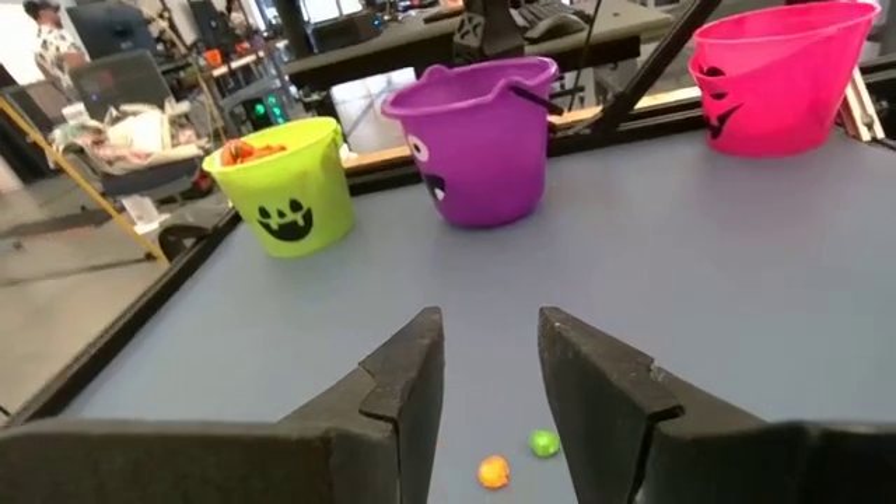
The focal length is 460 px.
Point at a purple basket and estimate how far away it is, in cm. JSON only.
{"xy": [473, 126], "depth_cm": 37.3}
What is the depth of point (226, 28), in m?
4.150
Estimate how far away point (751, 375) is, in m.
0.248
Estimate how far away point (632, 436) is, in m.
0.063
